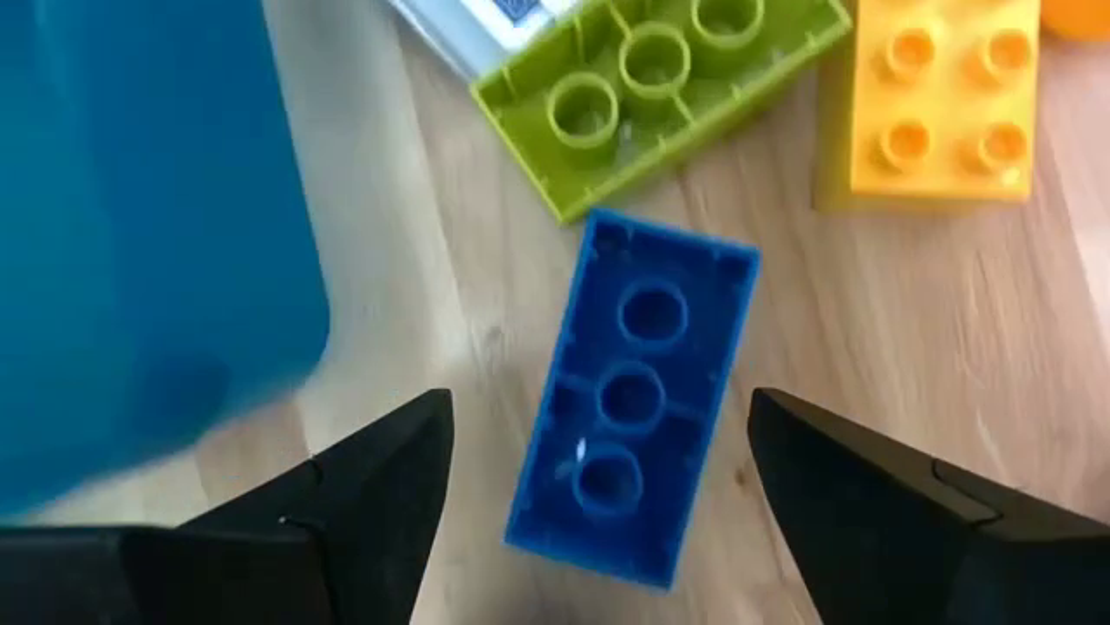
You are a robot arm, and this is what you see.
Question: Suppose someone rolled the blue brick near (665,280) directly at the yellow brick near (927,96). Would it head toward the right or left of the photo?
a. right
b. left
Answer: a

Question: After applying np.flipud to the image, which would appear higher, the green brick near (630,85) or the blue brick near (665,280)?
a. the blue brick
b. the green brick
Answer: a

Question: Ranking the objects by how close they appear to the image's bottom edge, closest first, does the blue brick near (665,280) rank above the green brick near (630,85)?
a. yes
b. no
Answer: a

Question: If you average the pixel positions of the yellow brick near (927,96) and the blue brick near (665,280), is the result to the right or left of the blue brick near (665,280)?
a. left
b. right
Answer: b

